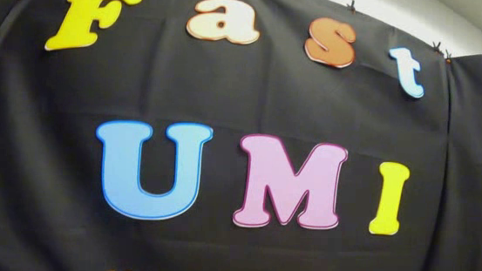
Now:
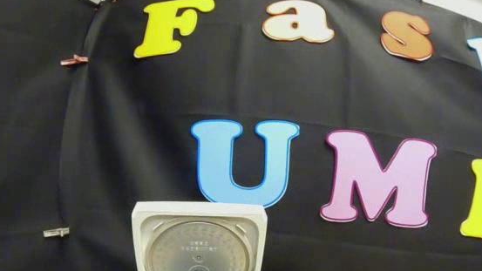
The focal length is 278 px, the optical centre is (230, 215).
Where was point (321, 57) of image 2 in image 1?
[242, 58]
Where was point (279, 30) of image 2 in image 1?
[204, 28]
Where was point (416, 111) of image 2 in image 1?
[329, 116]
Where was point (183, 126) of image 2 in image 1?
[88, 128]
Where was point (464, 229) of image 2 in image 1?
[372, 228]
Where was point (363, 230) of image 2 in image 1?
[275, 234]
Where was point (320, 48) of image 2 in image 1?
[242, 49]
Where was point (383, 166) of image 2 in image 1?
[296, 171]
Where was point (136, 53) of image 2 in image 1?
[47, 45]
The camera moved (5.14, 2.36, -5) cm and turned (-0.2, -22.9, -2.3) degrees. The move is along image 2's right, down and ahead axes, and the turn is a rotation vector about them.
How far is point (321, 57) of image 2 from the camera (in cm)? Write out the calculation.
Same point in image 1: (242, 58)
Lens distortion: too large to triangulate
Estimated depth ~ 69.1 cm
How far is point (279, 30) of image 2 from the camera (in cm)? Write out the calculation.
Same point in image 1: (204, 28)
Lens distortion: too large to triangulate
Estimated depth ~ 69.4 cm
